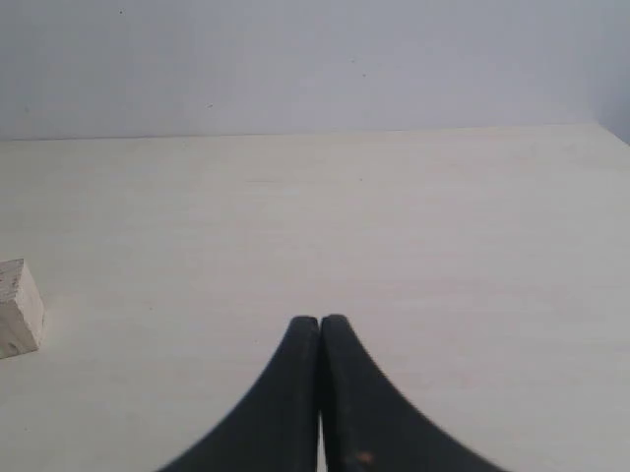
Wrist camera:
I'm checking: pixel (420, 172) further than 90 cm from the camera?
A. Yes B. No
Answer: B
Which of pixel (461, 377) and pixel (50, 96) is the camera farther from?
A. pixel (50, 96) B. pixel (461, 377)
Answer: A
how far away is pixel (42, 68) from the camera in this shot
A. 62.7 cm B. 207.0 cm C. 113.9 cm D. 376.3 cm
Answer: A
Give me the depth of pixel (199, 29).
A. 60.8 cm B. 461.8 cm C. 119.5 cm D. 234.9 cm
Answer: A
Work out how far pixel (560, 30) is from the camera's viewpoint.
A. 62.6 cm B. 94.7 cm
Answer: A
